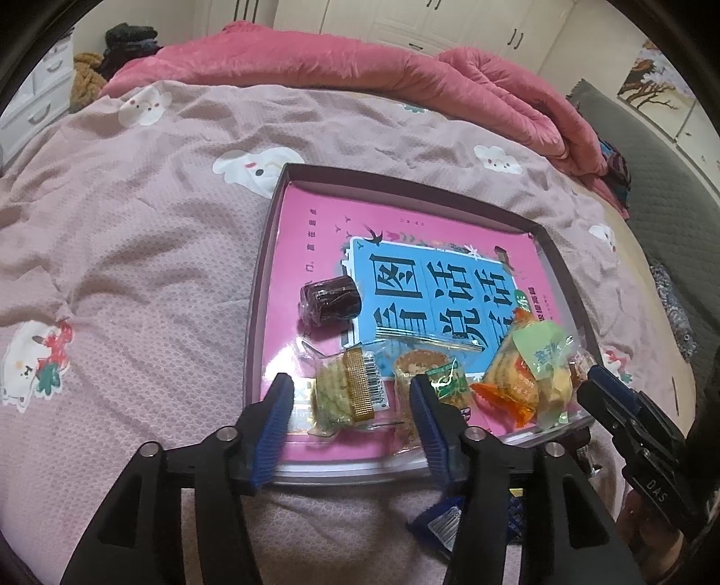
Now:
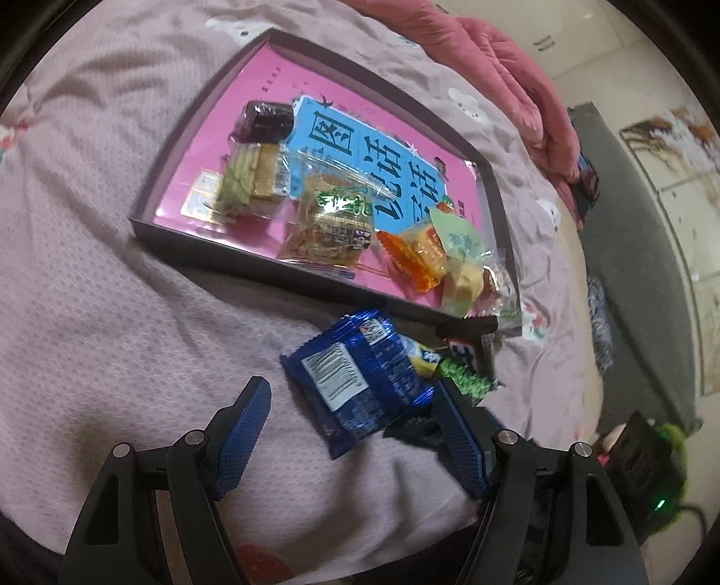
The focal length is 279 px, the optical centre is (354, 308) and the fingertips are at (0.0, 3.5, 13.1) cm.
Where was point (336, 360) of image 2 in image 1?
[457, 523]
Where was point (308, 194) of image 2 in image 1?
[402, 380]
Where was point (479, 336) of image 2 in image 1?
[576, 449]
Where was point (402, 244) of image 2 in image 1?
[496, 390]
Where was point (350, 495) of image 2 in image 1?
out of view
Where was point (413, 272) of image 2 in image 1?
[508, 408]
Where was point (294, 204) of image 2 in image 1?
[389, 386]
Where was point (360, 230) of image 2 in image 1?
[461, 408]
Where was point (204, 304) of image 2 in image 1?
[337, 516]
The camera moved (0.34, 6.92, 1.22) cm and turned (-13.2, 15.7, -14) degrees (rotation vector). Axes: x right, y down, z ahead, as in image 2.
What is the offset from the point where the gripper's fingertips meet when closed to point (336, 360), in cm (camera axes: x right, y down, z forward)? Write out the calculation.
In image 1: (457, 523)
Lens distortion: too large to triangulate
Depth ≈ 13.0 cm
Right of the camera = (x - centre x) × depth / focal length = (336 - 354) × 13.0 / 279 = -0.8 cm
Down from the camera = (y - centre y) × depth / focal length = (360 - 308) × 13.0 / 279 = 2.4 cm
From the fingertips = (right, down, depth) - fingertips = (-0.8, 2.4, 13.0) - (0.0, 3.5, 13.1) = (-0.8, -1.1, -0.1) cm
Would the fingertips close on that exact spot? maybe
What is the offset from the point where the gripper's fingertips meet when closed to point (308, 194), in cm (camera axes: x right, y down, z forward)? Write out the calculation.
In image 1: (402, 380)
Lens distortion: too large to triangulate
Depth ≈ 13.6 cm
Right of the camera ≈ -2.4 cm
Down from the camera ≈ -6.0 cm
From the fingertips = (right, down, depth) - fingertips = (-2.4, -6.0, 13.6) - (0.0, 3.5, 13.1) = (-2.4, -9.5, 0.5) cm
Would the fingertips close on that exact spot? no
